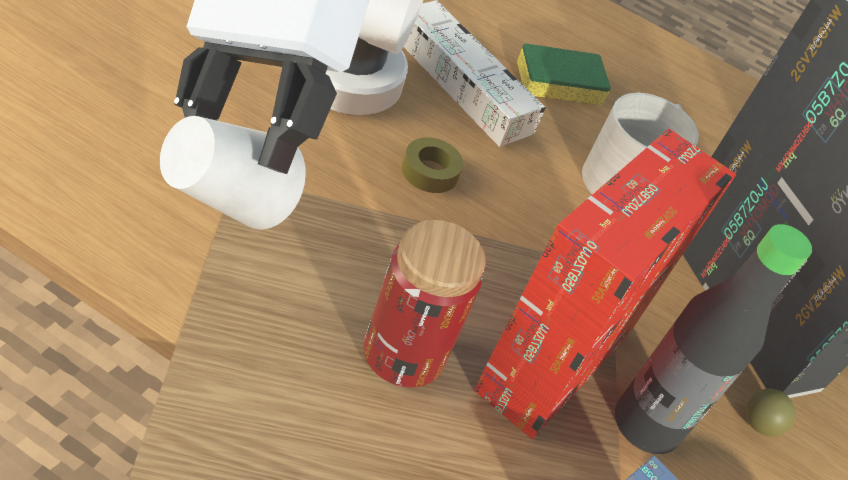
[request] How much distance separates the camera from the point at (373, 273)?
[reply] about 32.8 inches
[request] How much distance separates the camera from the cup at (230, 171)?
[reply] about 25.5 inches
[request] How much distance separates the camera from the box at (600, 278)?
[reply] about 24.8 inches
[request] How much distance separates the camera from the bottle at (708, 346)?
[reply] about 26.8 inches
